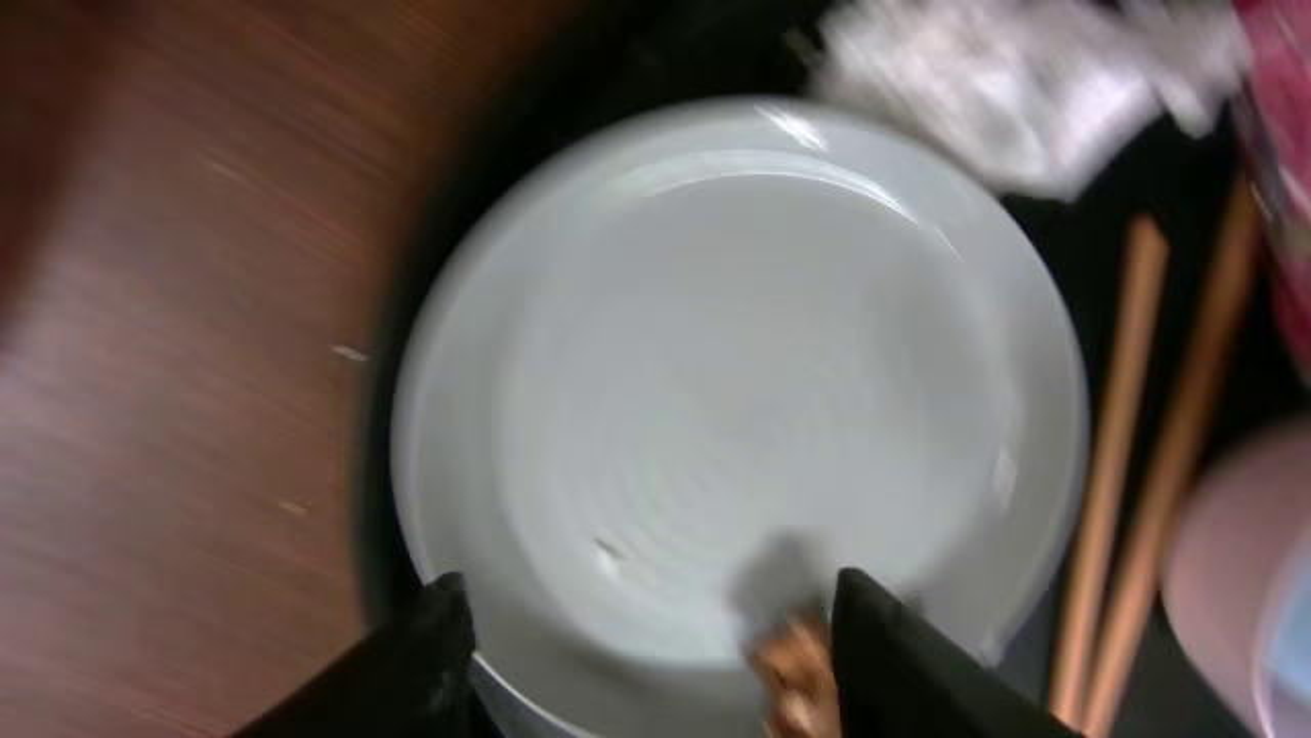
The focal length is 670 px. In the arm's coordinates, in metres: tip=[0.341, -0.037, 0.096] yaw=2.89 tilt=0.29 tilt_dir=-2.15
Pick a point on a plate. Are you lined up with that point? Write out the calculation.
Plate: pixel (740, 396)
Spot straight below the gripper: (622, 423)
Error right in the image ≈ 0.035 m
Error up in the image ≈ 0.008 m
Image right, in the arm's axes = (cos(yaw), sin(yaw)) = (cos(2.89), sin(2.89)) = (-0.969, 0.249)
Image up, in the arm's axes = (-sin(yaw), cos(yaw)) = (-0.249, -0.969)
Move = error right × image right + error up × image up = 0.035 × (-0.969, 0.249) + 0.008 × (-0.249, -0.969) = (-0.036, 0.001) m
Goal = tip + move = (0.341, -0.037) + (-0.036, 0.001) = (0.305, -0.036) m
Length of the move = √((-0.036)² + 0.001²) = 0.036 m
Lined up (within 0.02 m)? 0.036 ≥ 0.02, so no
